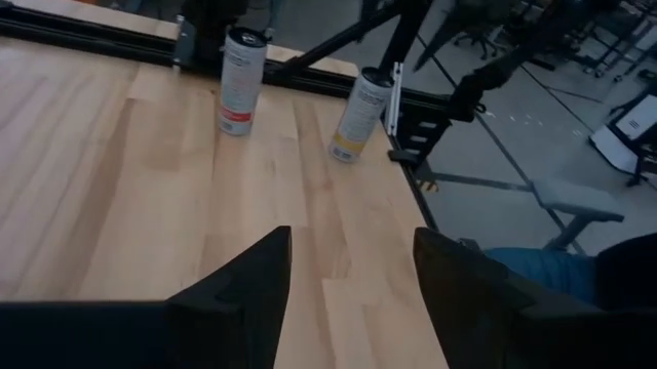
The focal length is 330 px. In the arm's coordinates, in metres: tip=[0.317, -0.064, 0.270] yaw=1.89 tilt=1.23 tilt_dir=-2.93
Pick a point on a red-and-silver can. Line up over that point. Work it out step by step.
Red-and-silver can: pixel (244, 52)
Spot straight below the gripper: below the image
Gap right in the image: about -0.102 m
Gap up in the image: about 0.383 m
Image right, in the arm's axes = (cos(yaw), sin(yaw)) = (cos(1.89), sin(1.89)) = (-0.314, 0.949)
Image up, in the arm's axes = (-sin(yaw), cos(yaw)) = (-0.949, -0.314)
Move = gap right * image right + gap up * image up = -0.102 * (-0.314, 0.949) + 0.383 * (-0.949, -0.314) = (-0.331, -0.217) m
Target = tip + move = (0.317, -0.064) + (-0.331, -0.217) = (-0.014, -0.281) m
Length of the move = sqrt((-0.331)^2 + (-0.217)^2) = 0.396 m
Lined up before moving (within 0.02 m)? 0.396 >= 0.02, so no
